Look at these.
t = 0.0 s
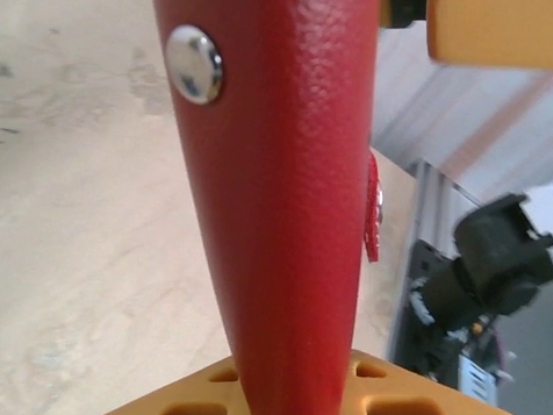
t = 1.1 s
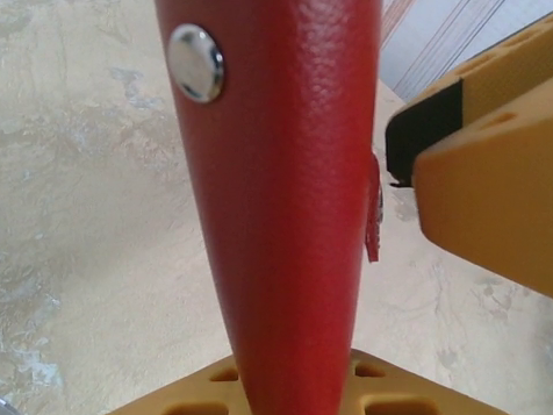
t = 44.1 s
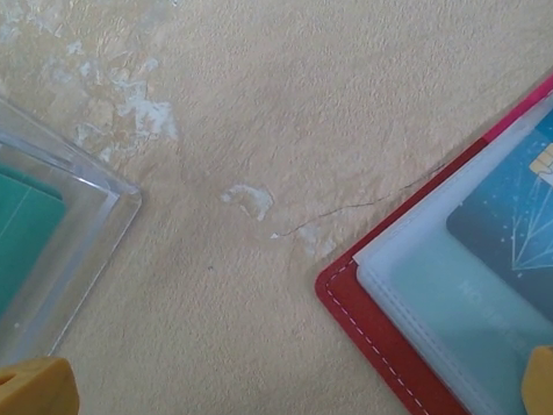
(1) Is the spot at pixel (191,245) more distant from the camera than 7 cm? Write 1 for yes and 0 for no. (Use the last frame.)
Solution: 1
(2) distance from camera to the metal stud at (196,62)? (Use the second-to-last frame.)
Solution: around 4.0 cm
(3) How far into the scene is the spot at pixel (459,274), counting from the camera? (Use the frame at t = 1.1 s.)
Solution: around 46.3 cm
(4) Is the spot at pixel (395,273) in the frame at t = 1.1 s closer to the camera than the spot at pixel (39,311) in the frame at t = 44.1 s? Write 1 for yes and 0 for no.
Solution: 0
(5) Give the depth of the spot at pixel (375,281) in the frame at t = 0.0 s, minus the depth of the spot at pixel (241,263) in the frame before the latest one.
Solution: 42.7 cm
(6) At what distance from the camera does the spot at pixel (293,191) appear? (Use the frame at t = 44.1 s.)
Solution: around 12.7 cm
